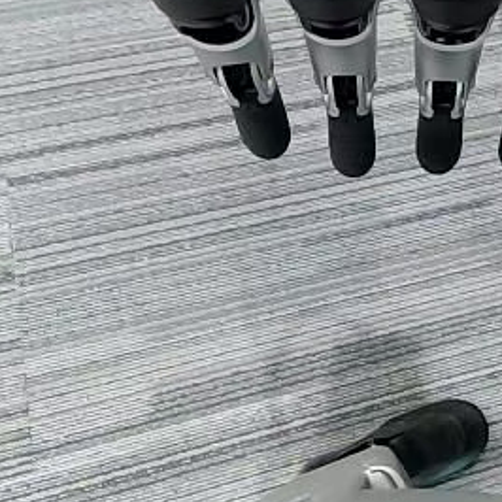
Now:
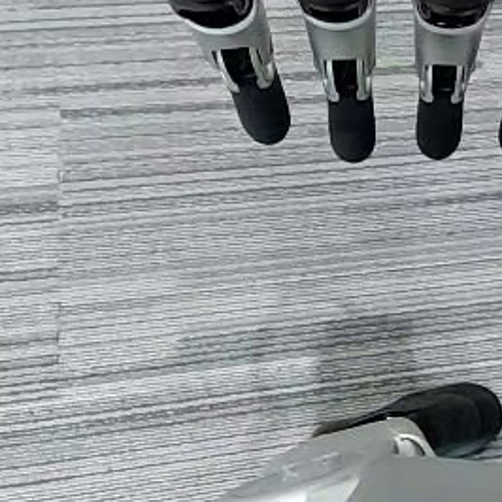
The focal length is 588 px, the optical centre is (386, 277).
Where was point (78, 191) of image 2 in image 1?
[33, 258]
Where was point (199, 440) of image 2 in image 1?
[184, 495]
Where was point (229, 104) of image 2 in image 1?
[178, 151]
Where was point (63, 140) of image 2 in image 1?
[12, 209]
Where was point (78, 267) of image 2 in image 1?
[41, 335]
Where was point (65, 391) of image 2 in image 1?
[41, 463]
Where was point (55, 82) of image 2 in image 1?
out of view
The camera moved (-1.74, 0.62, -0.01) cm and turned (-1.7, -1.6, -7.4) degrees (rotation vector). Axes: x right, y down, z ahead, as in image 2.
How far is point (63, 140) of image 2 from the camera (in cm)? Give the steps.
In image 1: (12, 209)
Lens distortion: small
Without the rotation = (12, 209) rotated by (1.7, 1.6, 7.4) degrees = (46, 147)
Disparity in x = 46 - 63 = -17 px
Pixels from centre = 46 - 386 = -340 px
Depth = (focal length · move right - pixels from centre · move ahead) / disparity = (588 · (-1.74) - (-340) · (-0.01)) / (-17) = (-1023.12 - 3.4) / (-17) = -1026.52 / (-17) = 60.4 cm
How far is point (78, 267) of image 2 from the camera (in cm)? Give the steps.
In image 1: (41, 335)
Lens distortion: small
Without the rotation = (41, 335) rotated by (1.7, 1.6, 7.4) degrees = (60, 274)
Disparity in x = 60 - 78 = -18 px
Pixels from centre = 60 - 386 = -326 px
Depth = (focal length · move right - pixels from centre · move ahead) / disparity = (588 · (-1.74) - (-326) · (-0.01)) / (-18) = (-1023.12 - 3.26) / (-18) = -1026.38 / (-18) = 57.0 cm
